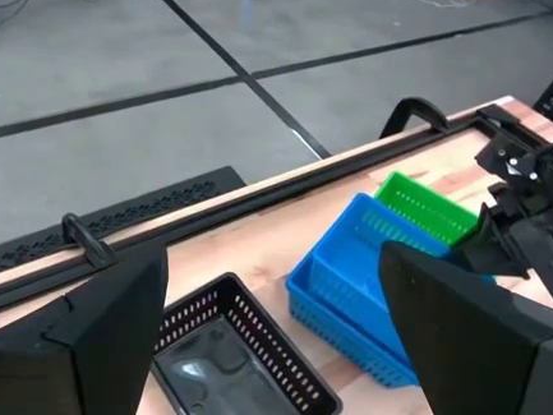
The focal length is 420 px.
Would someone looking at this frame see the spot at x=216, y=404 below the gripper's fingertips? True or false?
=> True.
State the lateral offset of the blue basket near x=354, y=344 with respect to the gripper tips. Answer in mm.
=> The side-to-side move that centers the gripper on the blue basket near x=354, y=344 is 101 millimetres to the right.
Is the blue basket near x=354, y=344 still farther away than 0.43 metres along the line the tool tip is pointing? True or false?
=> false
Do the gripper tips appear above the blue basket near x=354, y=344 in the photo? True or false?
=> True.
